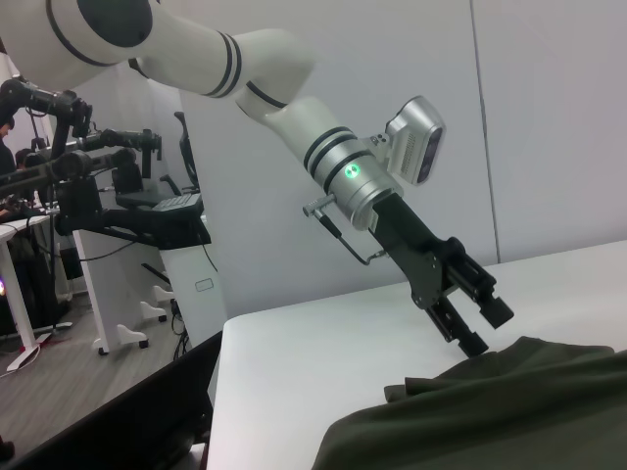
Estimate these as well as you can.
The nearer to the camera, of pixel x=464, y=104 and pixel x=6, y=450, is pixel x=464, y=104.
Going straight from pixel x=56, y=425 to pixel x=189, y=121 covers 195 cm.
Pixel x=139, y=275 and pixel x=355, y=260 sit about 294 cm from each other.
The distance separating pixel x=268, y=291 and pixel x=464, y=104 is roughly 38 cm.
